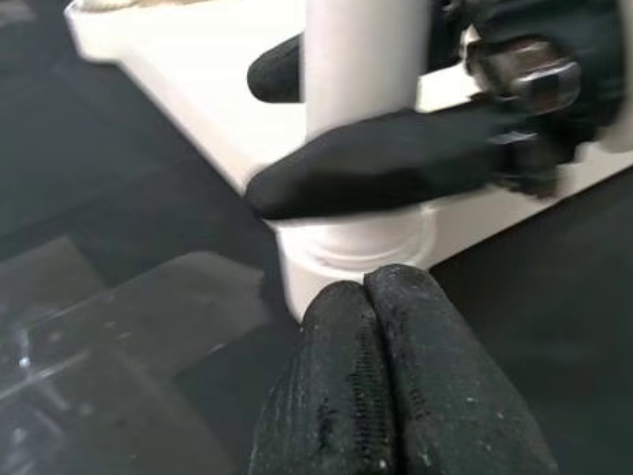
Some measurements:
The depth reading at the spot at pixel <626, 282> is 8.1 inches.
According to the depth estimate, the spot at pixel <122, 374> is 7.1 inches from the camera.
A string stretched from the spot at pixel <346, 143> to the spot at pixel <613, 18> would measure 2.6 inches.
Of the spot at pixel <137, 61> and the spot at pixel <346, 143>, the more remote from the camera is the spot at pixel <137, 61>.
